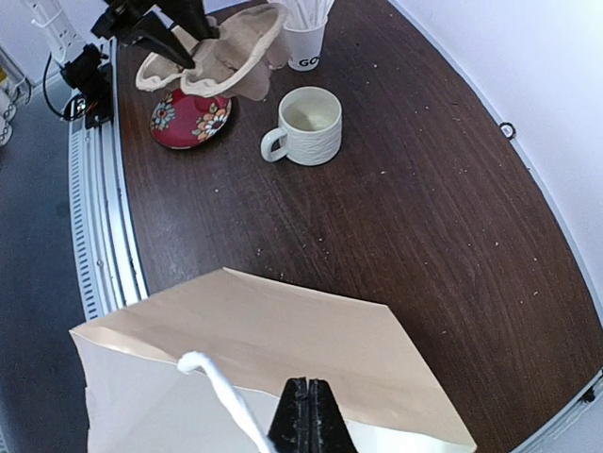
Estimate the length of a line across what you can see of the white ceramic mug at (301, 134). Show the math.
Actual span ≈ 12.1 cm
Opposite edges: (299, 163), (306, 86)
Span in the image = √((306 - 299)² + (163 - 86)²) = 77 px
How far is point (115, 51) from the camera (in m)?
0.631
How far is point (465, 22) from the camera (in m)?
0.526
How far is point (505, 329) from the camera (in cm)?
41.4
